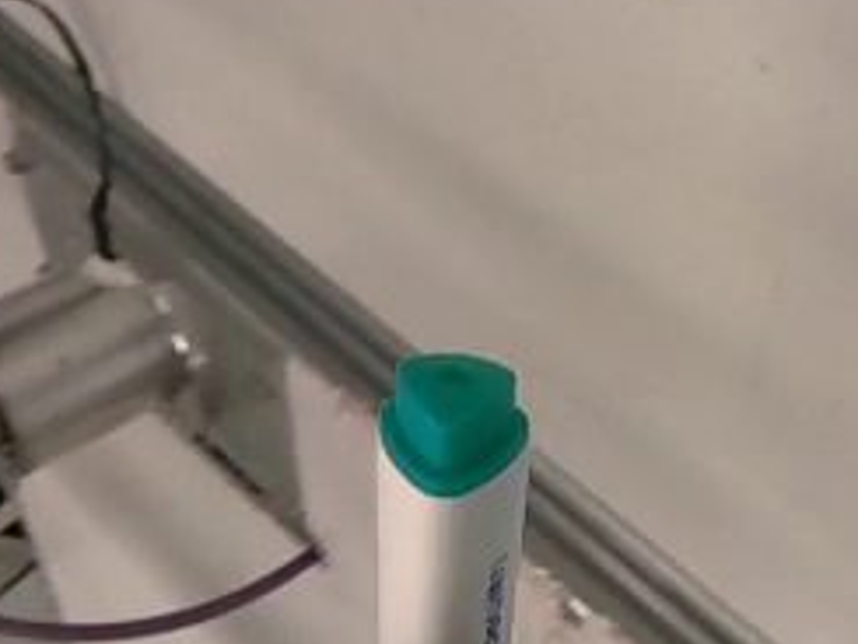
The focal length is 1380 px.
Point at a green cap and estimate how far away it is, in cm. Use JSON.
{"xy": [457, 425], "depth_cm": 11.0}
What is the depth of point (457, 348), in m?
0.387
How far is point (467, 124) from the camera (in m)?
0.329
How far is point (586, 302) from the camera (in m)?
0.327
